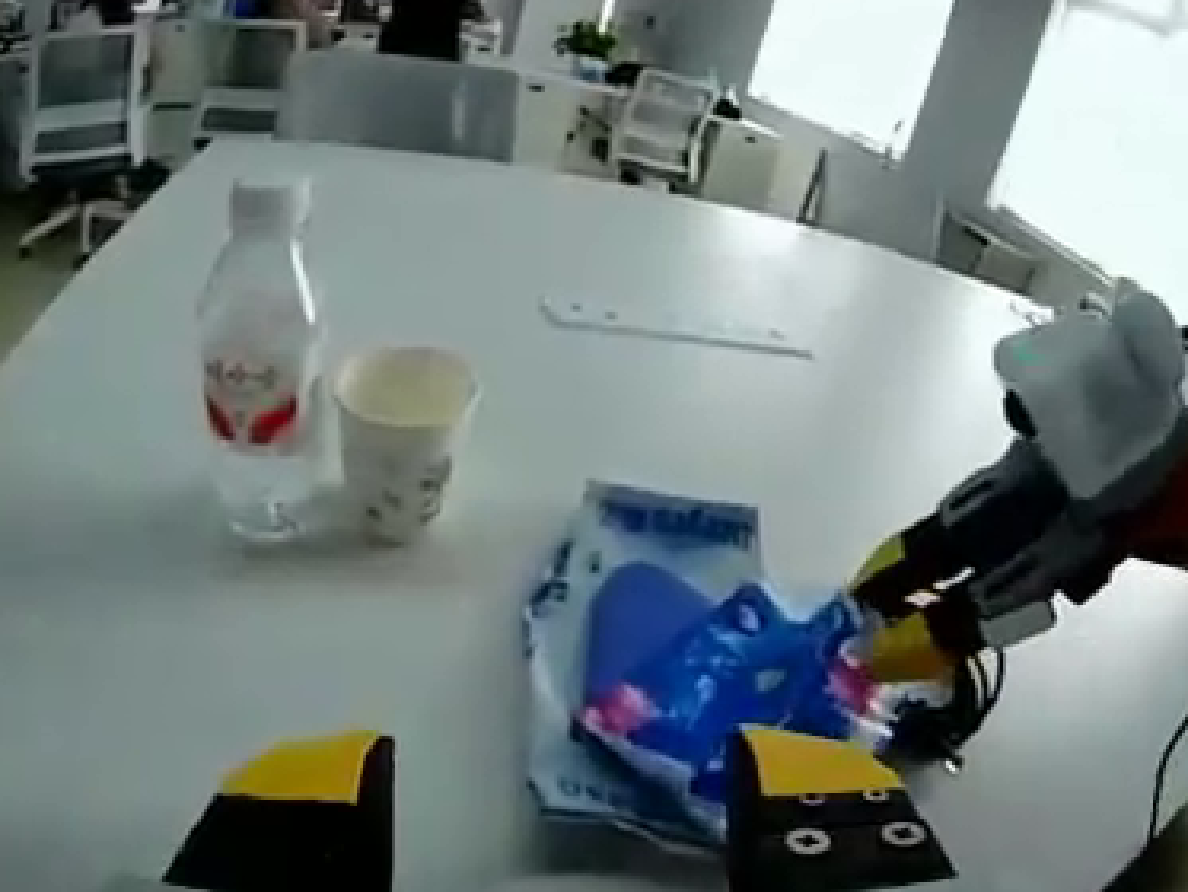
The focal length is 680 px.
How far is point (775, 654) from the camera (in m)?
0.286
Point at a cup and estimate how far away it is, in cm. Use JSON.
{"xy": [402, 399], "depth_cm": 32.1}
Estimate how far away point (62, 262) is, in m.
1.983
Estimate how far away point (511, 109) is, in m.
1.096
